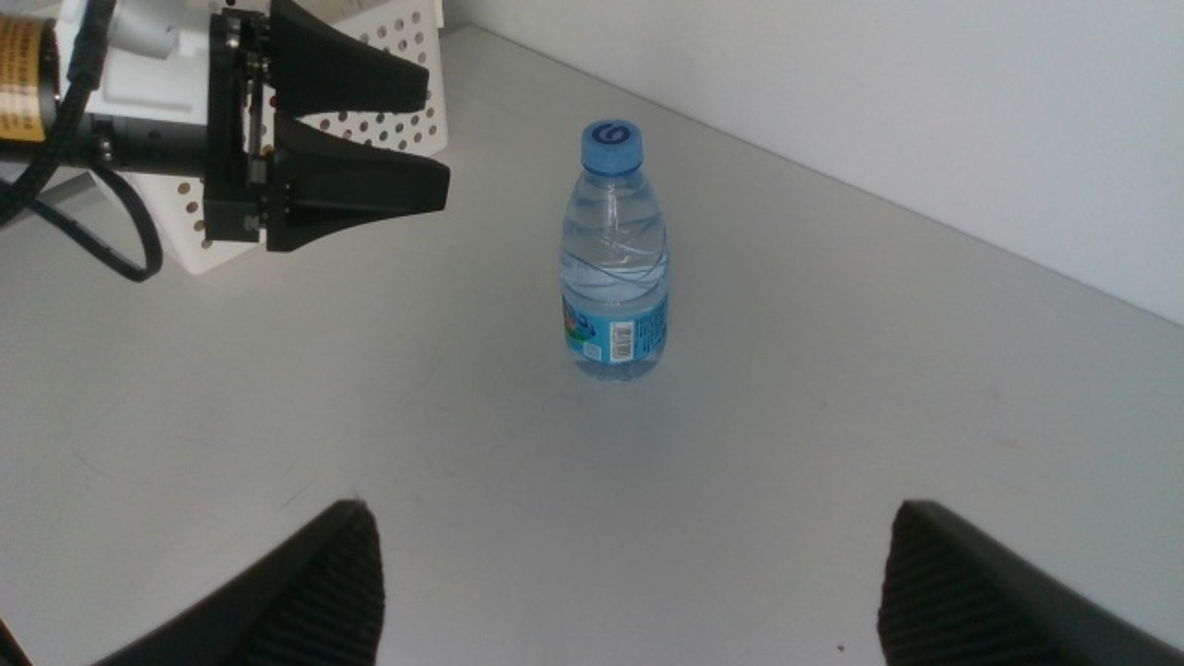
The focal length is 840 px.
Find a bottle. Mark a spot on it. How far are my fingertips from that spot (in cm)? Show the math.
Where the fingertips would meet: pixel (638, 554), depth ~ 11.9 cm
Bottle: pixel (615, 258), depth ~ 44.5 cm
Ahead = object depth - fingertip depth = 44.5 - 11.9 = 32.6 cm
Right of the fingertips ~ 0.6 cm
Down from the fingertips ~ -7.1 cm
Straight-line distance = sqrt(ahead**2 + right**2 + down**2) = sqrt(32.6**2 + 0.6**2 + (-7.1)**2) = 33.4 cm
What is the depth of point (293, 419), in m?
0.515
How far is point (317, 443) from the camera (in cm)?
50.3
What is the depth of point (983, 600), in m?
0.091
